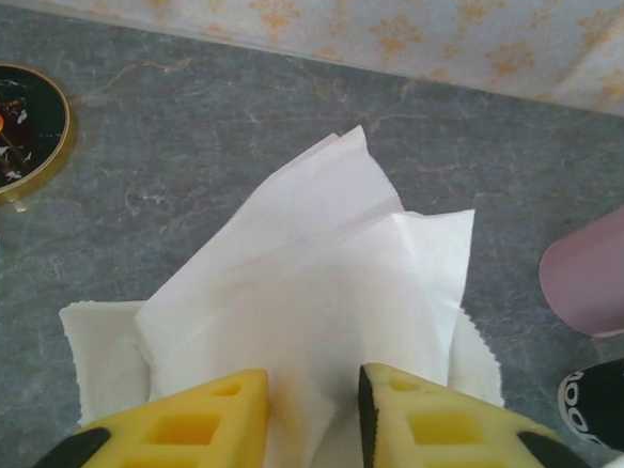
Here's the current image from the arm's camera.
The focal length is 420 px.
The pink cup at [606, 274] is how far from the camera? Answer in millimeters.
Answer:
355 millimeters
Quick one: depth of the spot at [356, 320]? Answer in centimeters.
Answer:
11.1 centimeters
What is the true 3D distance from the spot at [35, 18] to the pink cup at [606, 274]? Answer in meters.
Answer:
0.651 meters
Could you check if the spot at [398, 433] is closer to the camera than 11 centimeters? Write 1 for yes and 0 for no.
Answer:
1
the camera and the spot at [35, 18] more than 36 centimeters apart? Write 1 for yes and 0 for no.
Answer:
1
